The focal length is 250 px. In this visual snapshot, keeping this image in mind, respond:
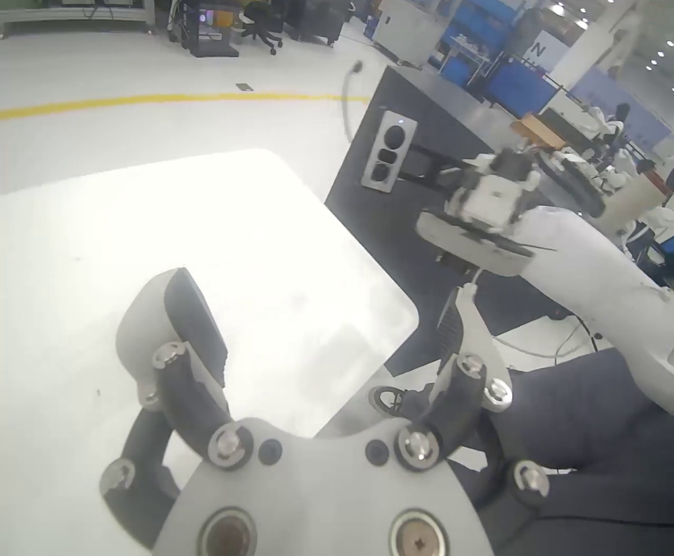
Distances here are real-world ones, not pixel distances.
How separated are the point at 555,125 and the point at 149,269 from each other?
3.423 m

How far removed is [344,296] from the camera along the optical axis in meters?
0.497

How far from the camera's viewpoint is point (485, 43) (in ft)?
13.853

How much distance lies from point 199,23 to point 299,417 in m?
3.098

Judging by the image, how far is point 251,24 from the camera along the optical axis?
2.590 meters

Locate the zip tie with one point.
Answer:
(344, 99)

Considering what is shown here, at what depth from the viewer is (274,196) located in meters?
0.580

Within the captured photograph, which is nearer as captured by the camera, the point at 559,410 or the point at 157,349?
the point at 157,349

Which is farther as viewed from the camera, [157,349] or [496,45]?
[496,45]

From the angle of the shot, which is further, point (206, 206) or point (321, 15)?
point (321, 15)

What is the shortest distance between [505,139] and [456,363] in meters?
0.830

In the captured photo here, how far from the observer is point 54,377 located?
0.281 meters

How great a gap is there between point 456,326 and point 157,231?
49.1 centimetres

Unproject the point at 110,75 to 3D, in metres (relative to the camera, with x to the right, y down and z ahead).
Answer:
(-1.534, -1.439, 1.618)

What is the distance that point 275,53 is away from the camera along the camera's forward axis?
9.121 feet

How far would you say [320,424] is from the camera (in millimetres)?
363

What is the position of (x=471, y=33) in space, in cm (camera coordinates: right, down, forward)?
(266.4, -449.5, 423.7)

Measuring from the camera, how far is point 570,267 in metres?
0.260
